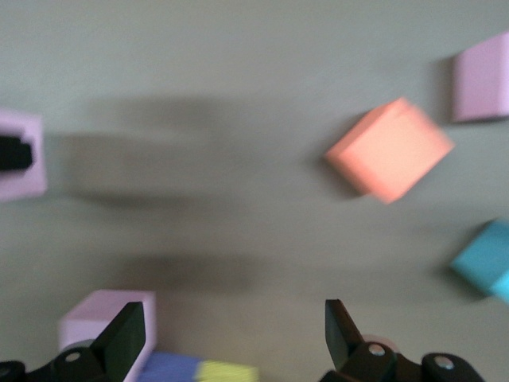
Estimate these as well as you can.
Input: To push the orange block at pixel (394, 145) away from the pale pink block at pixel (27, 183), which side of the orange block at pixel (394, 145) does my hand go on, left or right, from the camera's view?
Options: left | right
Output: left
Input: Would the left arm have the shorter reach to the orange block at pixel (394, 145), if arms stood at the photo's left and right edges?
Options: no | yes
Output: no
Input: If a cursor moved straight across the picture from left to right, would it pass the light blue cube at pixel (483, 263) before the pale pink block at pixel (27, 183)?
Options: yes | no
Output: no
